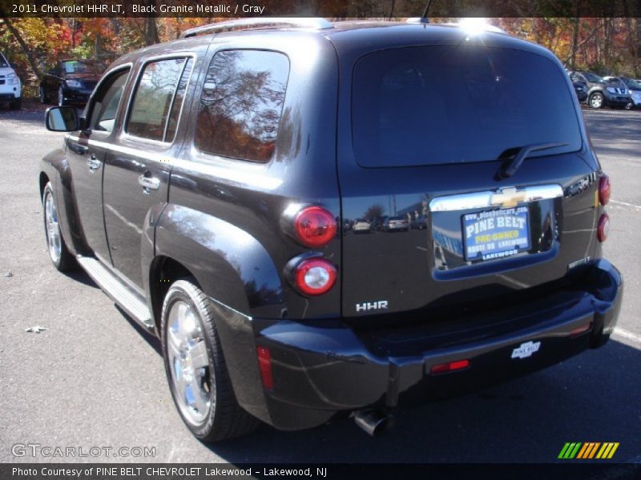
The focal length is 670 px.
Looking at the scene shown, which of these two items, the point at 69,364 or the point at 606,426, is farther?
the point at 69,364

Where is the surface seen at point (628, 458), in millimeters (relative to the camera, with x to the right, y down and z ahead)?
(1474, 1045, 3189)

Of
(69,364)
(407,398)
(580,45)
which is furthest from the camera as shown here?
(580,45)

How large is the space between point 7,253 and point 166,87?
351 cm

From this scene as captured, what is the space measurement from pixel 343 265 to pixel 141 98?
2.07 meters

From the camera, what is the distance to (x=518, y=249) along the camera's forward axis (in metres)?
3.05

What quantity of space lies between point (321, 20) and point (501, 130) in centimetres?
100

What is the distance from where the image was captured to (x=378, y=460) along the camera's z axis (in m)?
3.19

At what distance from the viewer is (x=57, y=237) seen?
5730 mm

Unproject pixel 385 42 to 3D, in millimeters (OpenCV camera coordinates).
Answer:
(277, -848, 2861)

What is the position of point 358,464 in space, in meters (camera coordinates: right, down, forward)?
(0.18, 1.07, 3.17)

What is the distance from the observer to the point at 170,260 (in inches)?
135

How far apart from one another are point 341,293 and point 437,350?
0.45 m

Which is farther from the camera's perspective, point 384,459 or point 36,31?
point 36,31

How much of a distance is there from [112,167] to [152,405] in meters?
1.49

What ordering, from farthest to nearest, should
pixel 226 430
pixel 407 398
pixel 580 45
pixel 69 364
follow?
1. pixel 580 45
2. pixel 69 364
3. pixel 226 430
4. pixel 407 398

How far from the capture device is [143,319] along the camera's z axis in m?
3.79

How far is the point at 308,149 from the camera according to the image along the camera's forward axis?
2678mm

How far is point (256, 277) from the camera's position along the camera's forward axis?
2678mm

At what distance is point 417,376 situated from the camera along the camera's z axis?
8.59 ft

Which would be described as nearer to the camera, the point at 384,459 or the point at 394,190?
the point at 394,190

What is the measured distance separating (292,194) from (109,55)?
95.5ft

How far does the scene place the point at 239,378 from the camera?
286 centimetres
